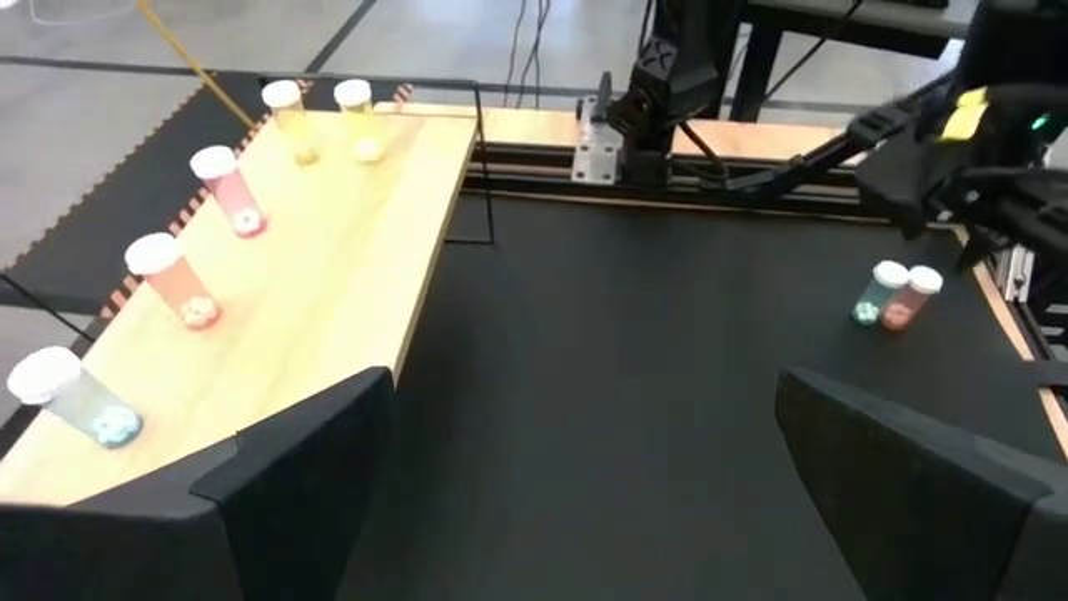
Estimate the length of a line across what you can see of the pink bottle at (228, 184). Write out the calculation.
Real span ≈ 6.7 cm
Endpoints: (204, 149), (261, 232)
Apparent span = √((261 - 204)² + (232 - 149)²) = 101 px
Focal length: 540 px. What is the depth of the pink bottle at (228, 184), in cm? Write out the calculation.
Depth = focal length × real span / apparent span = 540 × 6.7 / 101 = 35.8 cm
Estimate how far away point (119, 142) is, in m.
2.266
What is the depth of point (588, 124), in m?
0.704
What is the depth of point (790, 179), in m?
0.597
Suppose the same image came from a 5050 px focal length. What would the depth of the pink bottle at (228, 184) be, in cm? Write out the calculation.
Depth = focal length × real span / apparent span = 5050 × 6.7 / 101 = 335.0 cm
